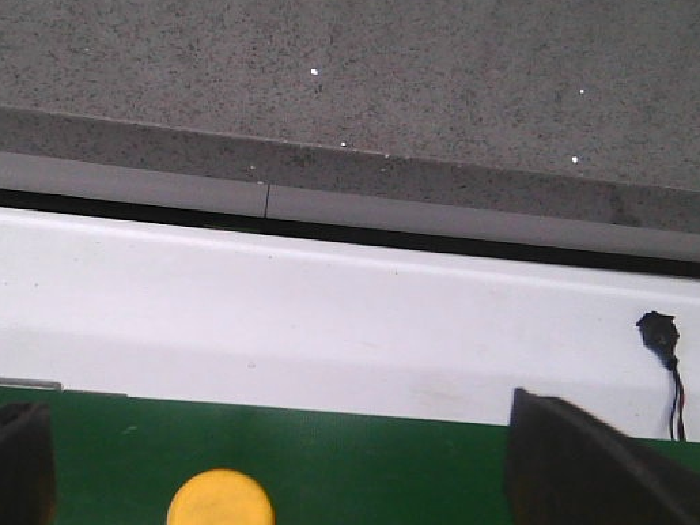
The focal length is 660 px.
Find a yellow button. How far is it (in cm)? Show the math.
Pixel: (219, 514)
Edges: (167, 523), (273, 523)
Size in pixels = 273 - 167 = 106 px
Physical size ≈ 4.0 cm
Distance = focal length × physical size / size in pixels = 660 × 4.0 / 106 = 24.9 cm
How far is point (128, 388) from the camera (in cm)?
41.9
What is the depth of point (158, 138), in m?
0.434
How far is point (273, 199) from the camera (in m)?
0.489
